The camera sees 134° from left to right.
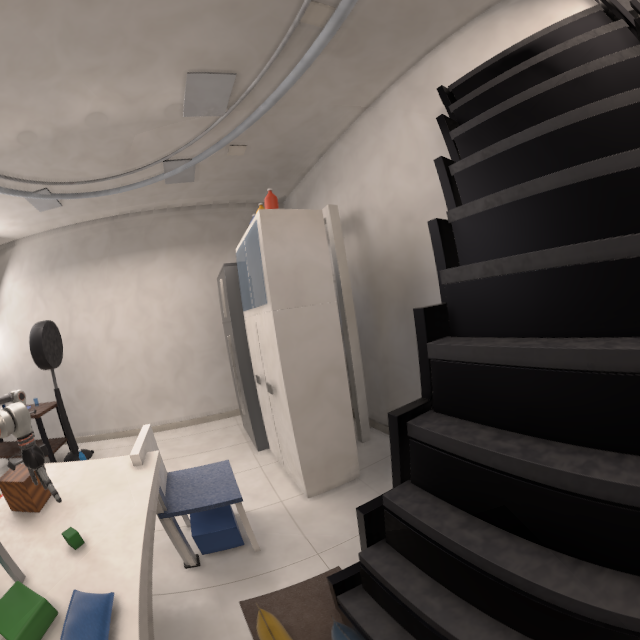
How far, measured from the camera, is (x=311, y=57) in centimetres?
125.6

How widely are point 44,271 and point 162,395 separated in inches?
101.26

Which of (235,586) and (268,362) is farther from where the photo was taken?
(268,362)

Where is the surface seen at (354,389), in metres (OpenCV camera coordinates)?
(0.312, 0.629, 2.411)

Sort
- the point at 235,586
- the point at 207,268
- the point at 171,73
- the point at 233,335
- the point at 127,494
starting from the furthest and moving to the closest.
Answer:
the point at 207,268, the point at 233,335, the point at 171,73, the point at 235,586, the point at 127,494

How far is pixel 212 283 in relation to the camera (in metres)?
3.58

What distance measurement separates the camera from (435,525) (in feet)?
1.81

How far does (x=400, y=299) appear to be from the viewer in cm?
214.0

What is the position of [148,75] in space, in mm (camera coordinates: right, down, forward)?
(-1171, -1670, 1060)

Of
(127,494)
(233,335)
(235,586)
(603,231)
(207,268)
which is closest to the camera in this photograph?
(603,231)

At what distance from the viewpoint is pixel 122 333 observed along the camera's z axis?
299.6 cm

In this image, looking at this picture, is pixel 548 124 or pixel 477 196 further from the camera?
pixel 477 196

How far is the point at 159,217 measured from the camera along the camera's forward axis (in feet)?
10.60

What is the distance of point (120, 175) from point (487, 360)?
3398 mm

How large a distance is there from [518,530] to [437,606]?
324 mm

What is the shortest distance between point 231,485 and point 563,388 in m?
1.51

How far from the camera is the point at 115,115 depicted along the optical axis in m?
1.29

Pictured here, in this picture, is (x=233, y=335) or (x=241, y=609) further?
(x=233, y=335)

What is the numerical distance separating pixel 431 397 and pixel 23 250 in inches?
200.21

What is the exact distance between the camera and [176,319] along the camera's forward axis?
3345 millimetres

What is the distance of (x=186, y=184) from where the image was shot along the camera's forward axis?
2806 millimetres

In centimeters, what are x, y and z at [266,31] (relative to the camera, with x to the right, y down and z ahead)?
(-33.3, -179.3, 99.3)

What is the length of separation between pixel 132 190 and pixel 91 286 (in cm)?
142.1
